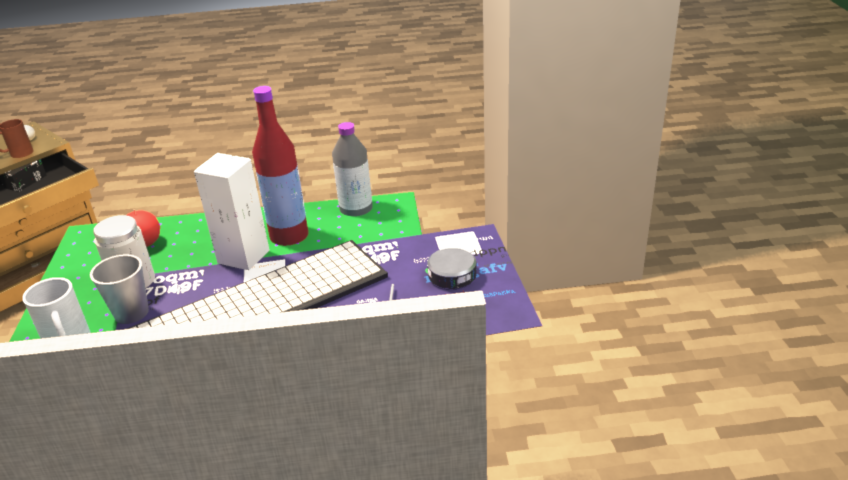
For this image, determine the depth of the can located at (452, 268). Report lengths in meters. 1.29 meters
how far away is the cup located at (125, 292) from the camera in this shot
Report lengths in meters. 1.22 meters
Between the box located at (232, 210) and point (174, 95), which is further from where the shot was taken? Point (174, 95)
How far is the box located at (232, 210) to the can located at (452, 268), in meters? 0.39 meters
From where the camera is, is the mug located at (57, 312) the more distant one compared to point (813, 254)? (Y/N) N
Give the depth of point (225, 79) relative to the camera. Report lengths in meters. 4.34 meters
I'm wondering how far the mug located at (57, 312) is from the cup located at (125, 292). Report lengths in meters. 0.10 meters
